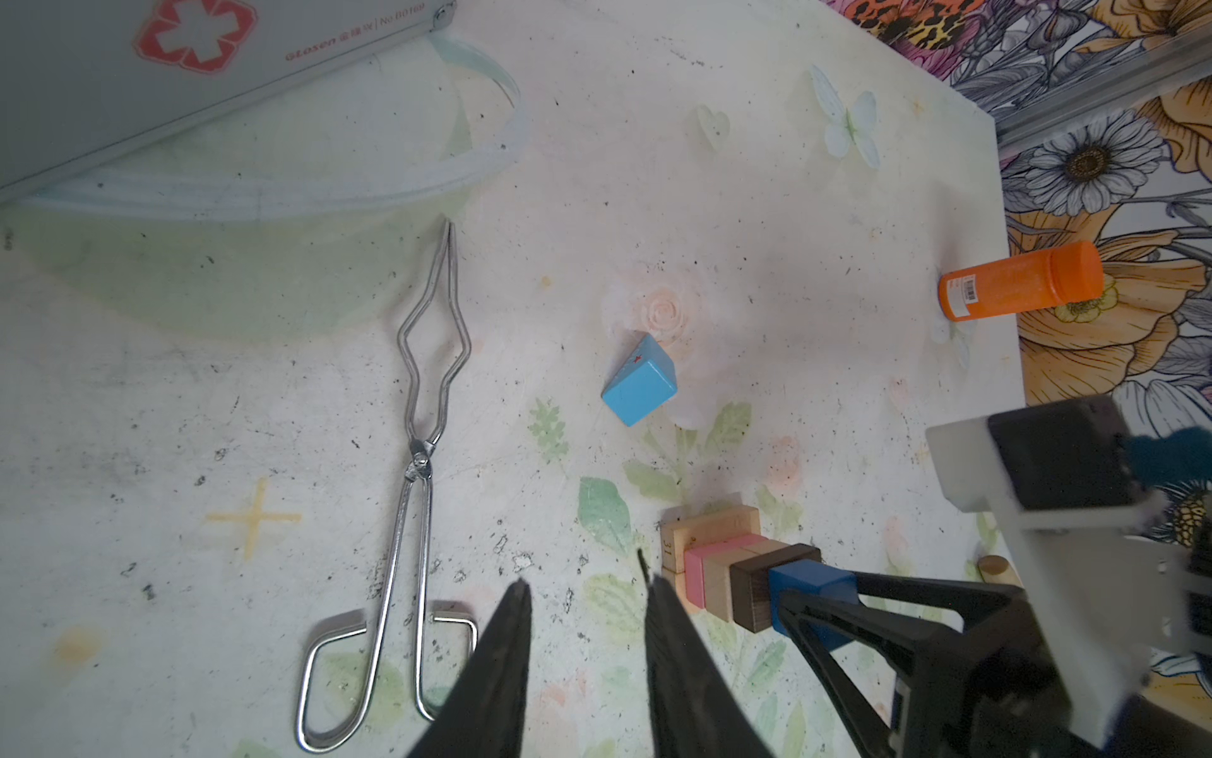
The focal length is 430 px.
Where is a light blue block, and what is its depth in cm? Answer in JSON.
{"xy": [641, 385], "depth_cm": 26.0}
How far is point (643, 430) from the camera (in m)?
0.279
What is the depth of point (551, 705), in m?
0.235
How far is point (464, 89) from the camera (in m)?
0.247
